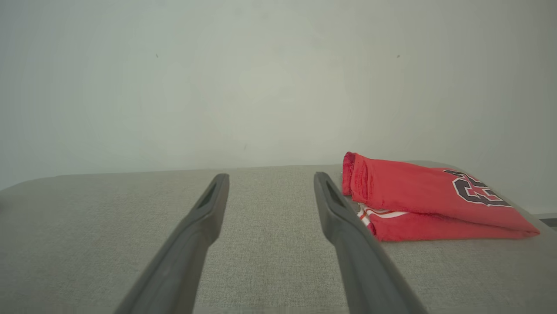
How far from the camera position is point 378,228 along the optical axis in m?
0.241

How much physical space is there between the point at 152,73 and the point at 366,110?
0.553 meters

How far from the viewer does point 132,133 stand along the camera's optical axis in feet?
1.974

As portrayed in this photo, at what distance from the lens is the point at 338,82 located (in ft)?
1.702

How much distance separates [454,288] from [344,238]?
0.201m

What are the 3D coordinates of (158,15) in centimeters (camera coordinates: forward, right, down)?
(48.1, -28.5, -36.8)

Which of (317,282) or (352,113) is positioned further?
(352,113)

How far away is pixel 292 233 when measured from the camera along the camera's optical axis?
10.30 inches

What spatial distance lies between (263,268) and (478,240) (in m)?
0.249

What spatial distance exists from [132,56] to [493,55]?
34.27 inches

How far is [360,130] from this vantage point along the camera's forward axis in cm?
56.4

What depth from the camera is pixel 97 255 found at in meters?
0.246

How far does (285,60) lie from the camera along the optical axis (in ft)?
1.659

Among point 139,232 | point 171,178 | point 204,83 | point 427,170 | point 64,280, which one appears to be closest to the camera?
point 64,280

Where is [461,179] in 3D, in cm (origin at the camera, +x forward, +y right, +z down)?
(29.7, 25.9, 0.9)

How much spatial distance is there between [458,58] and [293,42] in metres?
0.387

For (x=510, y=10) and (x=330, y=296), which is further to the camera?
(x=510, y=10)

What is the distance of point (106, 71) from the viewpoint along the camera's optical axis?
53.6 cm

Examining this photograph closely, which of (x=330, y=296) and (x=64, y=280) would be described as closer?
(x=330, y=296)

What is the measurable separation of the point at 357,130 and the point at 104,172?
777mm

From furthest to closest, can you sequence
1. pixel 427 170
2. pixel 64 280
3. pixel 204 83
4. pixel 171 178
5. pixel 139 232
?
1. pixel 204 83
2. pixel 171 178
3. pixel 427 170
4. pixel 139 232
5. pixel 64 280

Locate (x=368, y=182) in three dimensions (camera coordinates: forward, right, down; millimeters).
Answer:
(291, 121, 12)

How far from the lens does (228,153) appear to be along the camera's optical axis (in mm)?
612
